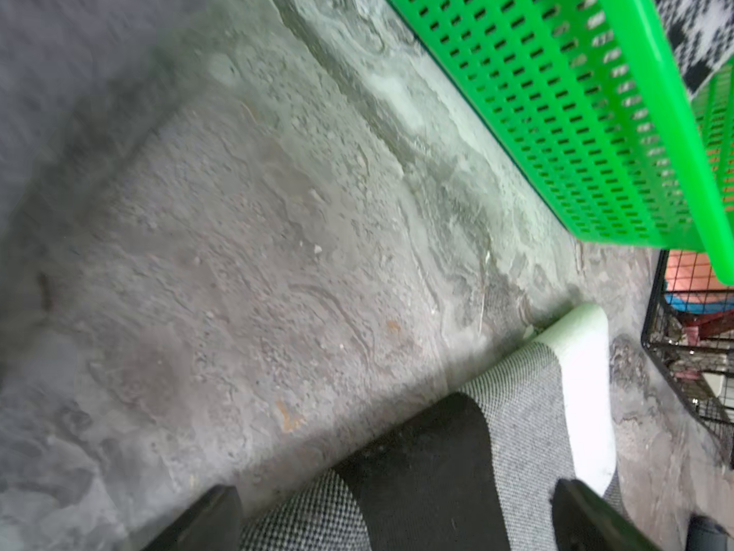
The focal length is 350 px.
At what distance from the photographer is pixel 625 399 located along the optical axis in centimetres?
29.6

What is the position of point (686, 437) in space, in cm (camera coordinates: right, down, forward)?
(38.3, 18.1, 37.5)

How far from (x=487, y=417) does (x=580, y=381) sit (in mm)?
96

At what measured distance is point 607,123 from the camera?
15.2 centimetres

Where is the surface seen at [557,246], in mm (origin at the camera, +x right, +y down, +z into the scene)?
(141, -20, 247)

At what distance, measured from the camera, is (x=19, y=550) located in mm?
104

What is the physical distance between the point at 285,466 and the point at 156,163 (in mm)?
116

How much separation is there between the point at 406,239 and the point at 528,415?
115 millimetres

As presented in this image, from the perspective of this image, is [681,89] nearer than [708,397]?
Yes

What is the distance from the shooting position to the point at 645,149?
0.496ft

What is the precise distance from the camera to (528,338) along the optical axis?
226 millimetres

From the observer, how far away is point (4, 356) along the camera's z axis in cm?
10.5

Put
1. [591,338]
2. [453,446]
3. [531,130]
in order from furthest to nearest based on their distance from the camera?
[591,338] > [531,130] > [453,446]

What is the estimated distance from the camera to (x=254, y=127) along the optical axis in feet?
0.468

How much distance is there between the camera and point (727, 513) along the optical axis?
18.13 inches

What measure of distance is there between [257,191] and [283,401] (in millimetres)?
79

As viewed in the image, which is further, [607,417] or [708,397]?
[708,397]

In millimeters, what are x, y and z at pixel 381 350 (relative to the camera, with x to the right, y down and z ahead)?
(7, 34, 167)

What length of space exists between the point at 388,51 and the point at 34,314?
0.555 feet

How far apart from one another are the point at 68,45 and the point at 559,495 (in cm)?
18.6

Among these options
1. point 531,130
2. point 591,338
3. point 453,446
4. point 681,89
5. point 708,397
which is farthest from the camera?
point 708,397

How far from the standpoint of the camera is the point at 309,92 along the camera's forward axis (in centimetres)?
15.5

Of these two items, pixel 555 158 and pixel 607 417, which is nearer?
pixel 555 158
